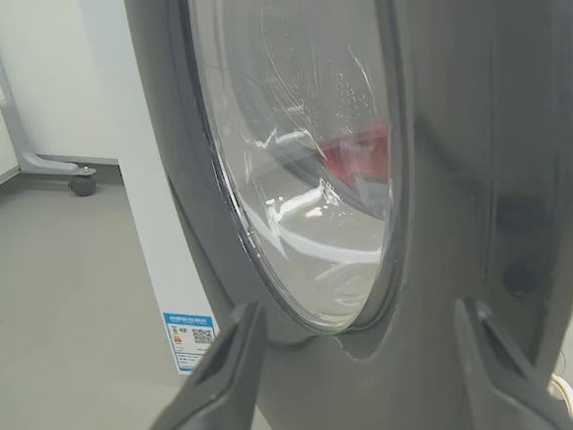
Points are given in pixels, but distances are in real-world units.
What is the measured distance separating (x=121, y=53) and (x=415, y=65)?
1.428ft

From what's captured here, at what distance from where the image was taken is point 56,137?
51.57 inches

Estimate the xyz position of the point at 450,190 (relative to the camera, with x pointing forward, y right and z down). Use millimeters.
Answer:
(122, 43, -6)

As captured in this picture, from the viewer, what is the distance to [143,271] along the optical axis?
0.999 meters

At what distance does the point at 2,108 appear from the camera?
1248 millimetres

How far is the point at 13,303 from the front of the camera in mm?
921

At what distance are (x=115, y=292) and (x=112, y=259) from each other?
0.124 meters

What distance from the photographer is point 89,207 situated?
126.7cm

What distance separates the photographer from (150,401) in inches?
27.06

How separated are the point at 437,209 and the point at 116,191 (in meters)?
1.313

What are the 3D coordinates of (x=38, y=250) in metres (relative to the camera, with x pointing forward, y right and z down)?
(1.095, -0.522, 0.079)

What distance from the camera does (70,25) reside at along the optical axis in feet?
3.777

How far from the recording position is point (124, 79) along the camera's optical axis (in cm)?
50.7

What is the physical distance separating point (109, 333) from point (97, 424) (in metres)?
0.191

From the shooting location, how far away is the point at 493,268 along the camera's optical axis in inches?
4.65

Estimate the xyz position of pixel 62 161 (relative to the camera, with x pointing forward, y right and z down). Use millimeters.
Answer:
(1350, -574, -133)
